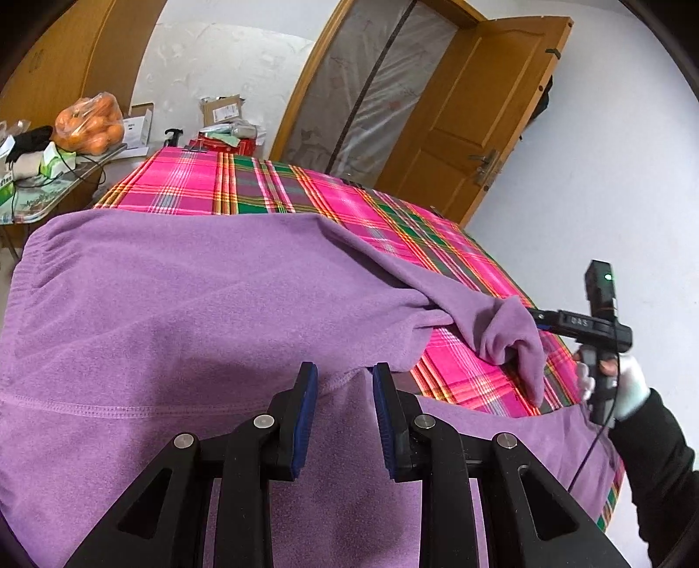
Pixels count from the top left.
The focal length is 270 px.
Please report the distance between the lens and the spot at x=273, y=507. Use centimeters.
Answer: Maybe 8.7 centimeters.
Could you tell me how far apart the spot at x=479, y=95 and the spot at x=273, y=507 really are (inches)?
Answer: ~63.0 inches
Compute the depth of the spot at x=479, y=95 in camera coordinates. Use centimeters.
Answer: 95.8 centimeters or so.
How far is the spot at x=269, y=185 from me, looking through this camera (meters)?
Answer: Looks like 0.366 meters.
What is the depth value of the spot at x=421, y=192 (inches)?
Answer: Roughly 54.2 inches from the viewpoint.
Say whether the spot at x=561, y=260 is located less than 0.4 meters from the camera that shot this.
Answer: No
